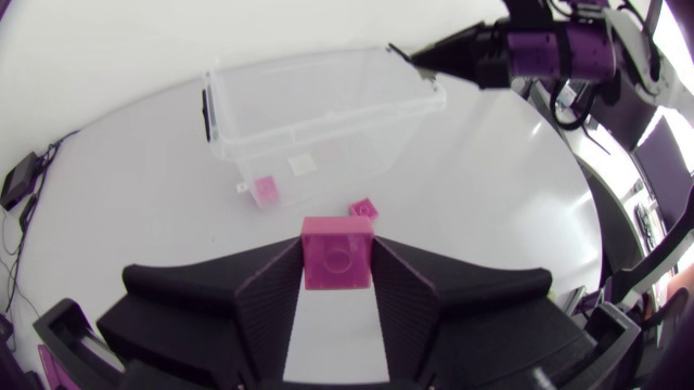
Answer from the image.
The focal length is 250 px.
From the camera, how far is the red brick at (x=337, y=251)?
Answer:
10.0 centimetres
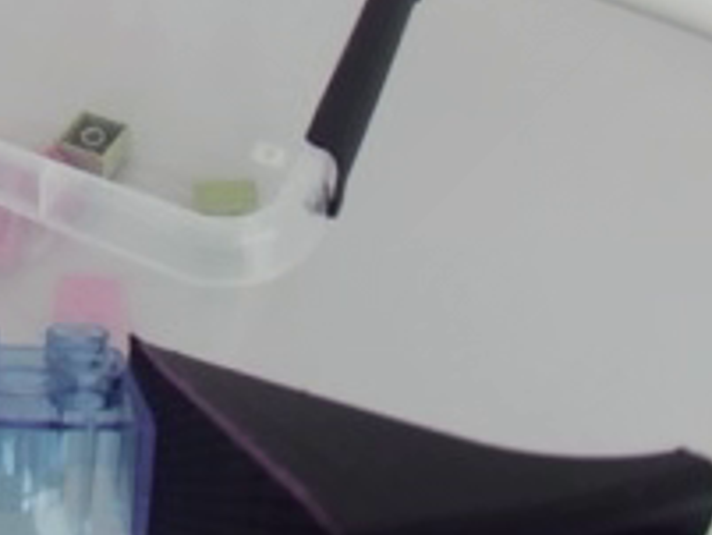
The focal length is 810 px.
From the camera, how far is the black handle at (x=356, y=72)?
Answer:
24.8 centimetres
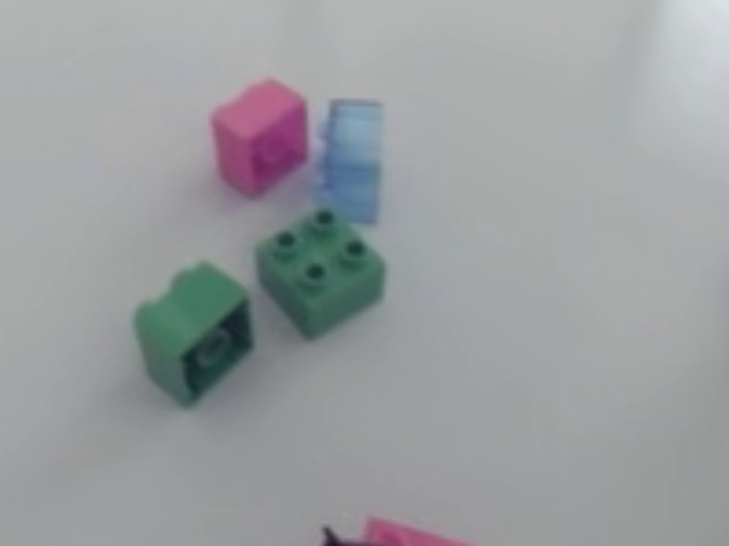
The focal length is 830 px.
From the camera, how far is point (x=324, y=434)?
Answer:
25.4 centimetres
